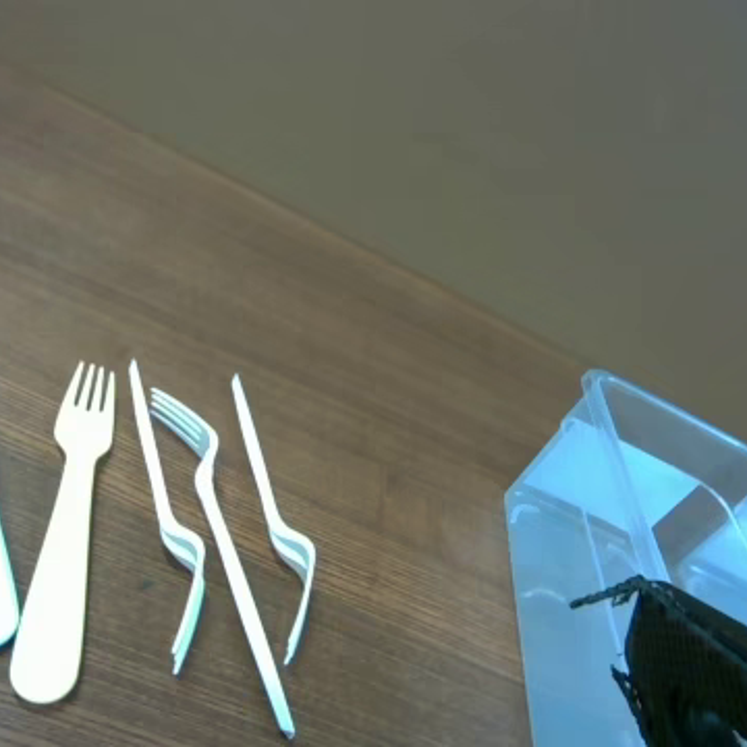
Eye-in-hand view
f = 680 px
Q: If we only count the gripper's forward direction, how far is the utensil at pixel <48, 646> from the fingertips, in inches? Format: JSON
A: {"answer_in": 3.8}
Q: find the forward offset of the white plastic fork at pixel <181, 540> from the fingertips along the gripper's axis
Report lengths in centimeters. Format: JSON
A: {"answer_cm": 15.6}
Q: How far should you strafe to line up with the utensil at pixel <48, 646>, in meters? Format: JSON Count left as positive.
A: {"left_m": 0.091}
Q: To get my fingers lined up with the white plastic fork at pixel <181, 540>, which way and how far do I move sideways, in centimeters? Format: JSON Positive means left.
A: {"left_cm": 5.5}
